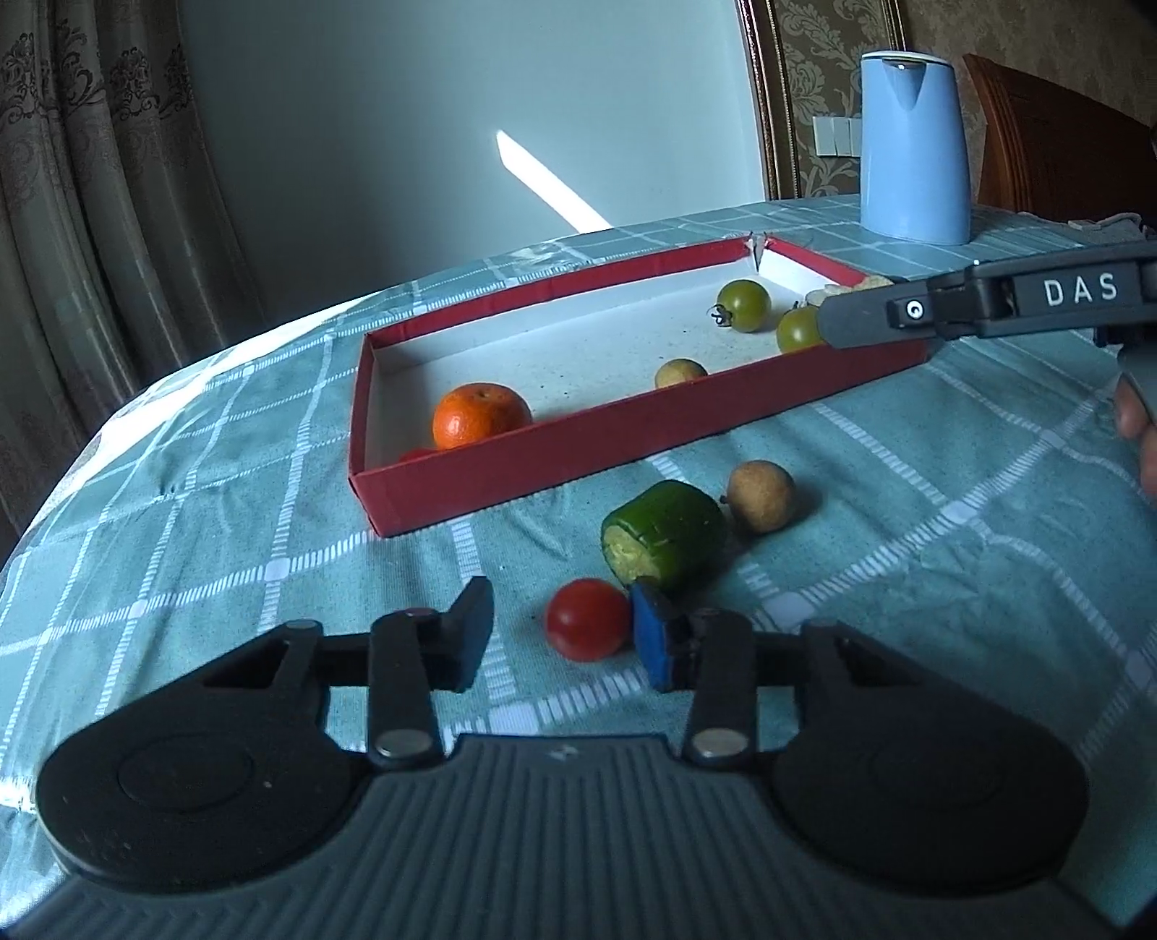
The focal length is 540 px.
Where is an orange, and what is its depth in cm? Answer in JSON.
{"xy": [471, 413], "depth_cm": 22.4}
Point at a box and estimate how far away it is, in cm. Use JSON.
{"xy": [580, 344], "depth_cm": 34.3}
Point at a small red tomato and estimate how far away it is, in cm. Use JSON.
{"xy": [588, 614], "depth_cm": 14.7}
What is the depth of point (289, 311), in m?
1.170
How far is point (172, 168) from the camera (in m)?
0.818
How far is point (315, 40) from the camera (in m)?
0.825
